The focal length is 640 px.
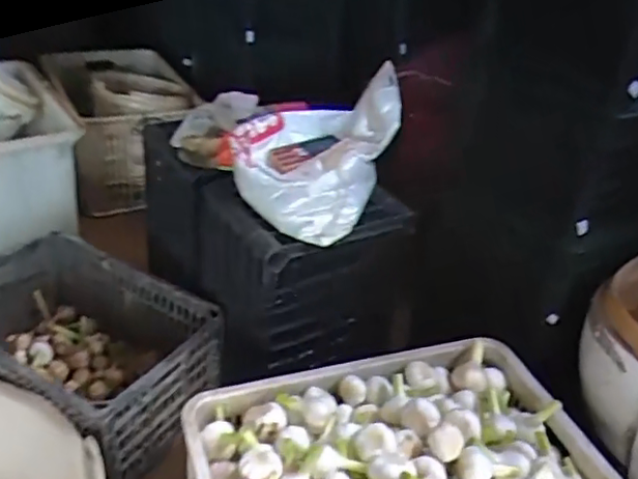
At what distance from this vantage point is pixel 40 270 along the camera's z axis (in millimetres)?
1438

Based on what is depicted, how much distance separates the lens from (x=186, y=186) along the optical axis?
4.137 ft

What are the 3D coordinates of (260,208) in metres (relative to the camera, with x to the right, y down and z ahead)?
(-0.096, -0.050, 1.044)

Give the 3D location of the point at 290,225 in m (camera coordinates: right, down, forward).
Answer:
(-0.045, -0.022, 1.013)

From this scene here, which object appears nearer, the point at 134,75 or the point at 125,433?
the point at 125,433

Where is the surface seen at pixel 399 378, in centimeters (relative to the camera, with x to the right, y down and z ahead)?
(12.0, 20.8, 95.0)

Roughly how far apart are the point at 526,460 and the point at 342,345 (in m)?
0.427

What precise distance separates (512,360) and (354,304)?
0.911 feet

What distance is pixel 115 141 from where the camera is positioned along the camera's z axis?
1.891m

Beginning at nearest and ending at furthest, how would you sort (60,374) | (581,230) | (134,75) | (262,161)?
(581,230)
(262,161)
(60,374)
(134,75)

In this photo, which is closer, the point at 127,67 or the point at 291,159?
the point at 291,159

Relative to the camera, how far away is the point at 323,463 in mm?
781

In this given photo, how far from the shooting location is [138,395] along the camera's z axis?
101.8 centimetres

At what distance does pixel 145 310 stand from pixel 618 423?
3.064 feet

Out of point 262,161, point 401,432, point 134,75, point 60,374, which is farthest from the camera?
point 134,75

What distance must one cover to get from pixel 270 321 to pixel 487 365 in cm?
36.7

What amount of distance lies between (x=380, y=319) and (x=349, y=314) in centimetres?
6.0

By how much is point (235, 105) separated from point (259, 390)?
610 millimetres

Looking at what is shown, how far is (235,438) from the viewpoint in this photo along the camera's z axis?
33.86 inches

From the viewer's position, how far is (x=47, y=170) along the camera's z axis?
1.500 meters

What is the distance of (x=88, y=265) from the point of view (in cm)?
133.3

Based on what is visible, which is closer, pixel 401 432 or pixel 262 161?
pixel 401 432

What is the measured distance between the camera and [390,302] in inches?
44.33
